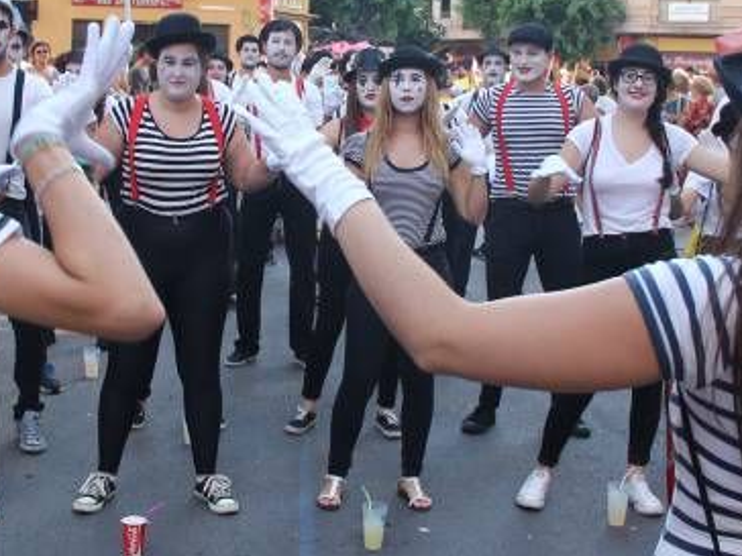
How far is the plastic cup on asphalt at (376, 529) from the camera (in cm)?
565.6
